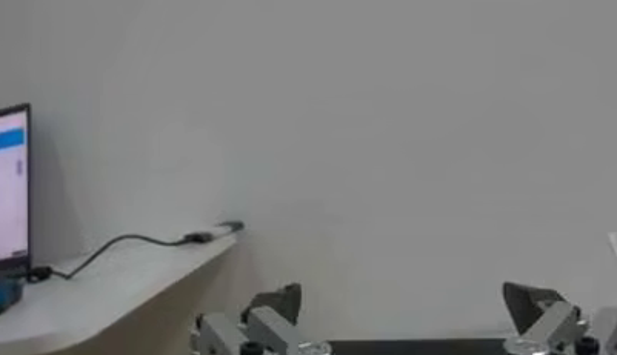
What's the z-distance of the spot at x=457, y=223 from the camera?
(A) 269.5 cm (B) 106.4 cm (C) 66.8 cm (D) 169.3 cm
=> C
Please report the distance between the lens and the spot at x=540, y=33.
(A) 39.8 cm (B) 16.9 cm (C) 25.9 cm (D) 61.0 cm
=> D
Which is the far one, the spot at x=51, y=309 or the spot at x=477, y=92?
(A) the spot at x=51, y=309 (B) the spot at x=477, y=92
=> B
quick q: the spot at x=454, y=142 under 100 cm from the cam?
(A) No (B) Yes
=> B
